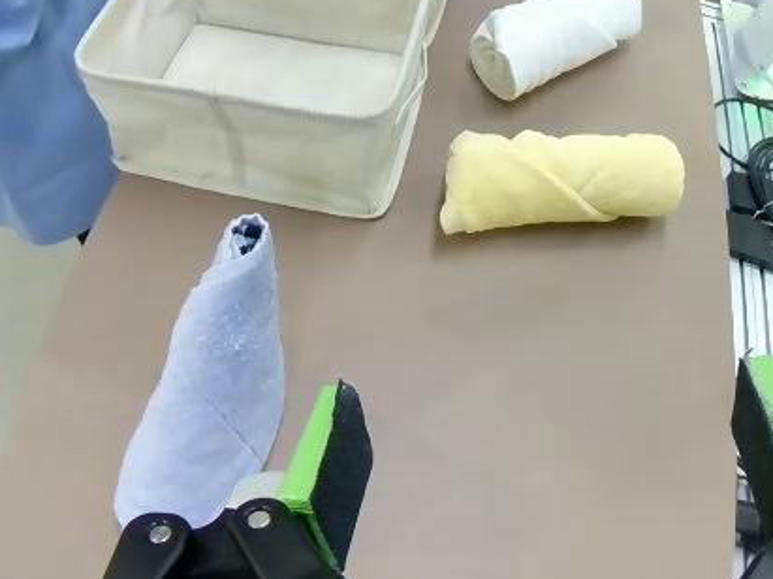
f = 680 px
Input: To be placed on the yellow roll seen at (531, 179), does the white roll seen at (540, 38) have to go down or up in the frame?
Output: down
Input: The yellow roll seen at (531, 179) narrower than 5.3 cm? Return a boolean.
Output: false
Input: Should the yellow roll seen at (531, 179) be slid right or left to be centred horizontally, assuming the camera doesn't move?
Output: left
